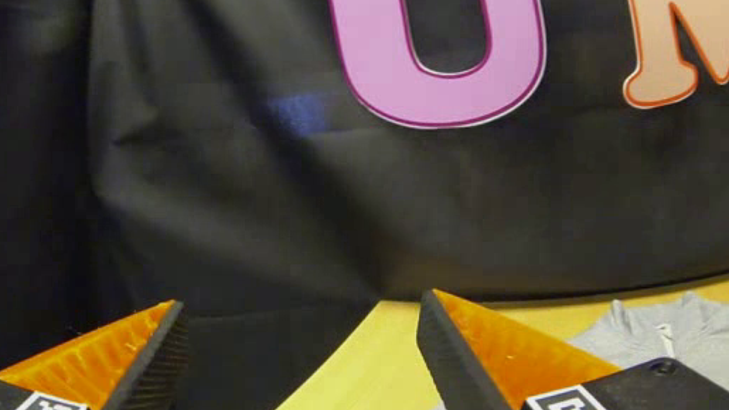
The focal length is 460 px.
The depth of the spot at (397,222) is sixty-seven centimetres.
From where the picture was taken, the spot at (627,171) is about fifty-six centimetres away.
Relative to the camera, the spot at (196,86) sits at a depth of sixty-three centimetres.
